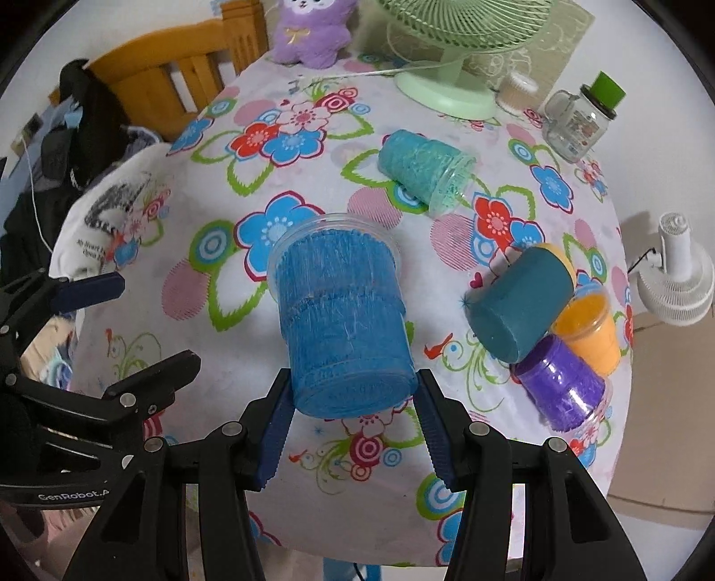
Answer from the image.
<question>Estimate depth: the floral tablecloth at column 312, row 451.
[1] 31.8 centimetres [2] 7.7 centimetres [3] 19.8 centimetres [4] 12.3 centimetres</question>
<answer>3</answer>
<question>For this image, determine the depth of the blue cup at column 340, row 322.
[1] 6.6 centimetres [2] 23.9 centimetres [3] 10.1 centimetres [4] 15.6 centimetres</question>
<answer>3</answer>
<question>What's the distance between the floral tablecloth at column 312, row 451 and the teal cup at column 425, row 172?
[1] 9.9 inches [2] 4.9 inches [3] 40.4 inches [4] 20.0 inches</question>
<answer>1</answer>
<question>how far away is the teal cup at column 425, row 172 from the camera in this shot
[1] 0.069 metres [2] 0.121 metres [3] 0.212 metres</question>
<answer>3</answer>
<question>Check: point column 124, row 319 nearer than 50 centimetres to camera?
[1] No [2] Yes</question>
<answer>2</answer>
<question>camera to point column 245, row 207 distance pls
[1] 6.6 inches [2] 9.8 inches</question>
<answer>2</answer>
